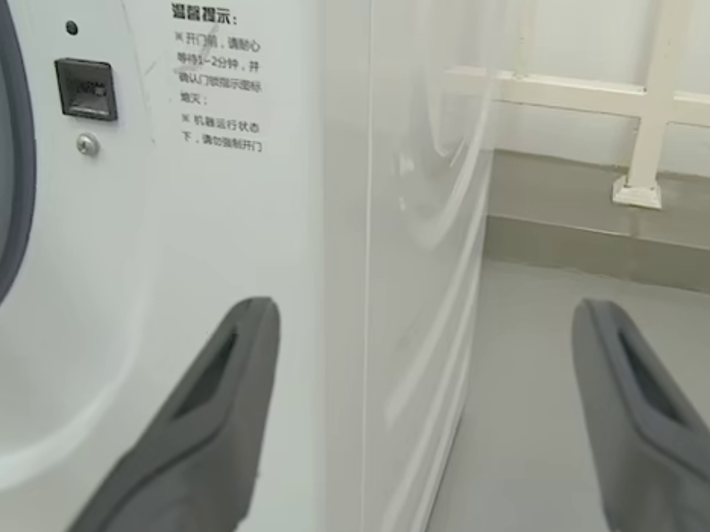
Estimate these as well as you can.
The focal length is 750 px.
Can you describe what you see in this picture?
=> My open grey gripper fingers are in front of a white washing machine with a Chinese notice printed on it, beside a grey floor and a cream-coloured railing on a low ledge.
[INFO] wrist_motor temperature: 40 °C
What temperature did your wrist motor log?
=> 40 °C
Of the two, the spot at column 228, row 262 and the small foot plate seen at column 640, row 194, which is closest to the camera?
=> spot at column 228, row 262
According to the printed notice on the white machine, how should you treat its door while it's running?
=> Don't force it open.
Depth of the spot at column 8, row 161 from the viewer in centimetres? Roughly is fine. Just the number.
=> 30
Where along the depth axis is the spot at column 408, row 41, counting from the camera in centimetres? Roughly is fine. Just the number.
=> 30
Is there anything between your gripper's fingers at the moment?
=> No, they're open and holding nothing.
